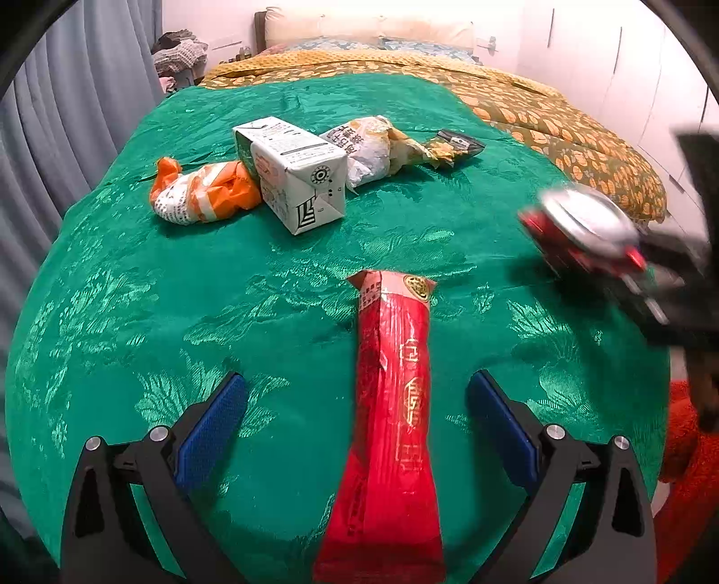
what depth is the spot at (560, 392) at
10.6 centimetres
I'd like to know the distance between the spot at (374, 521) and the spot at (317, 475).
3.4 centimetres
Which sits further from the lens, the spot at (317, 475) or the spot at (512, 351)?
The spot at (512, 351)
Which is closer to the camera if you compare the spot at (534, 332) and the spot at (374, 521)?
The spot at (374, 521)
